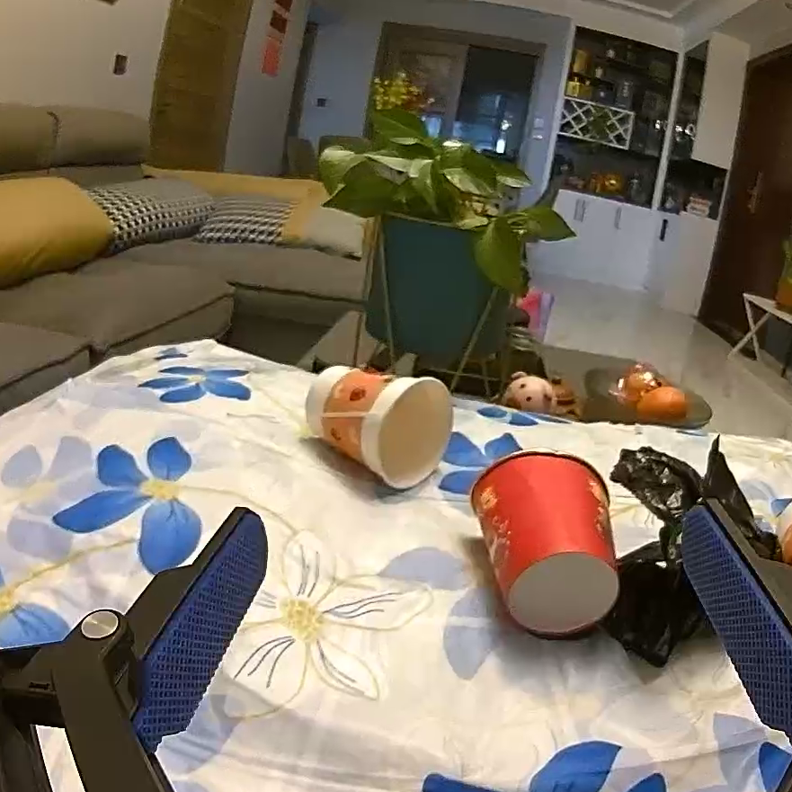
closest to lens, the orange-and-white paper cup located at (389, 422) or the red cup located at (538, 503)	red cup
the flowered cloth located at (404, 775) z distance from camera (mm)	153
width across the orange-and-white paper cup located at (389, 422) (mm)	57
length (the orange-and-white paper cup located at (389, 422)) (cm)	9
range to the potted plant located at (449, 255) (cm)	55
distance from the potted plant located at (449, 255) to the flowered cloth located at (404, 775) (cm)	48
